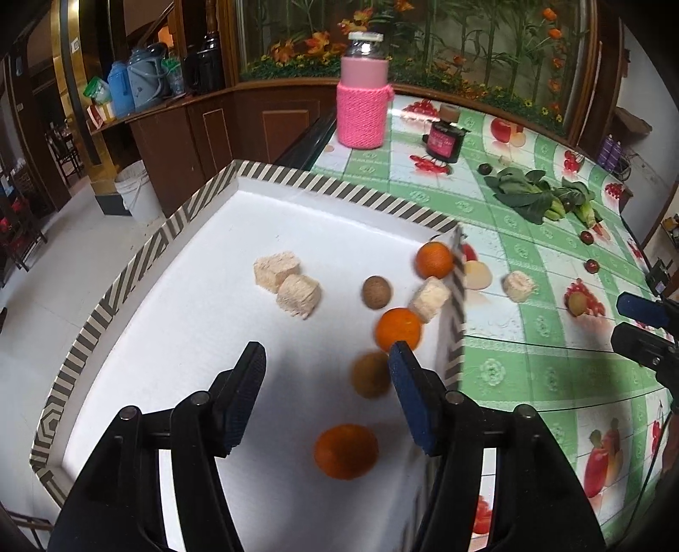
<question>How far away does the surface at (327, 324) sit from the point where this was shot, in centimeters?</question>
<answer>17.4</answer>
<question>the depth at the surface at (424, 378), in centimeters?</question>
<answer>8.6</answer>
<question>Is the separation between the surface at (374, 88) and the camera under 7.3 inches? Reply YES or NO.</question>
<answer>NO</answer>
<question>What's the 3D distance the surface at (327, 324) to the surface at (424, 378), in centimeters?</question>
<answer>9.5</answer>
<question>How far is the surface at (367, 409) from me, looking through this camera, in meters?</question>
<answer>0.140</answer>
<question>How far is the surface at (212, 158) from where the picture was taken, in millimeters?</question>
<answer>1167</answer>
